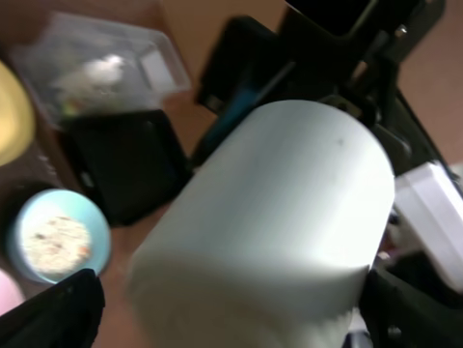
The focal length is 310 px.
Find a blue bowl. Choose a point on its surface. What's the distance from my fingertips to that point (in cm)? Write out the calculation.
Where the fingertips would meet: at (223, 285), depth ≈ 9.5 cm
Blue bowl: at (52, 203), depth ≈ 41.9 cm
Ahead = object depth - fingertip depth = 41.9 - 9.5 = 32.4 cm
Right of the fingertips ≈ -23.4 cm
Down from the fingertips ≈ 0.5 cm
Straight-line distance = √(ahead² + right² + down²) = √(32.4² + (-23.4)² + 0.5²) = 40.0 cm
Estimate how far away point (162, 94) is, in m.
0.702
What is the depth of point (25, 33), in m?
0.495
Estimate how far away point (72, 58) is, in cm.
49.5
